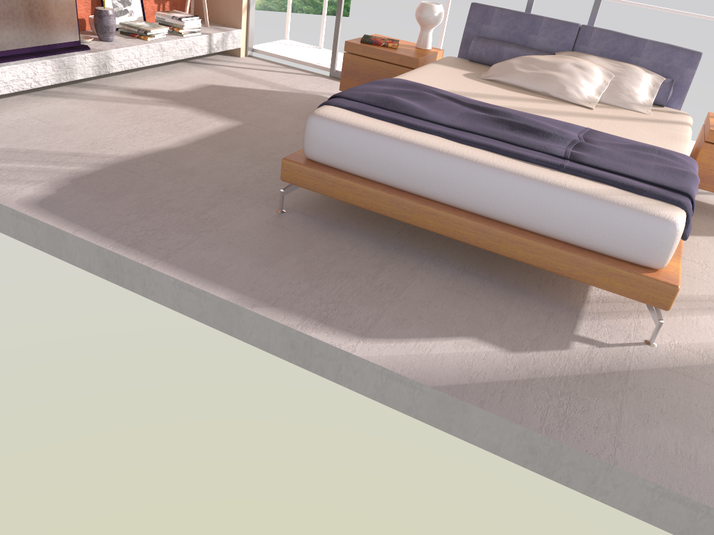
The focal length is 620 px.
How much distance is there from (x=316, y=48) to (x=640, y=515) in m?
5.83

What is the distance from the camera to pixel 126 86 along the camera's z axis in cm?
490

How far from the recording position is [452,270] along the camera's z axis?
306 cm

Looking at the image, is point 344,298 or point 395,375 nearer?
point 395,375

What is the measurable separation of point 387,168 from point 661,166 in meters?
1.32

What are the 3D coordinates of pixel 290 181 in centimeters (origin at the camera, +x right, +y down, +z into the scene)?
(-35, -45, 324)

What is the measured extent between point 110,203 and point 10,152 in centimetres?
87

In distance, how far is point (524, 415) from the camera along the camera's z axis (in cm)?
222

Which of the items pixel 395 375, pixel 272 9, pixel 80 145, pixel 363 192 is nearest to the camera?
pixel 395 375

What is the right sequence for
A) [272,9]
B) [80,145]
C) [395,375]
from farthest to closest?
[272,9]
[80,145]
[395,375]

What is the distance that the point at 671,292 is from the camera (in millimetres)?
2598

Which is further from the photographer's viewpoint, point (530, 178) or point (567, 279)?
point (567, 279)

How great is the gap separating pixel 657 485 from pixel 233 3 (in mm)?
5621

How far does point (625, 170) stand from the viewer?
9.44 feet

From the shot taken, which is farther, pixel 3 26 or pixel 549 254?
pixel 3 26

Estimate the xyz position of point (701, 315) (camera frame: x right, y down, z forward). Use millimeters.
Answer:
(1676, 236, 3012)

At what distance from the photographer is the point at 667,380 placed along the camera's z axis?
2519mm

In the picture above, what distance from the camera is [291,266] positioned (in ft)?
9.47

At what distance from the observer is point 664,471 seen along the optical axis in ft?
6.82

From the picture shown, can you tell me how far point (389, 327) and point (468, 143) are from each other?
101cm

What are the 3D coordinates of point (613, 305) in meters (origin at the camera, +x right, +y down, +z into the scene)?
(1.24, 0.18, 2.98)

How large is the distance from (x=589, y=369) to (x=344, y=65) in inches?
129

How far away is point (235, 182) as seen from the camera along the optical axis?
3.62 meters
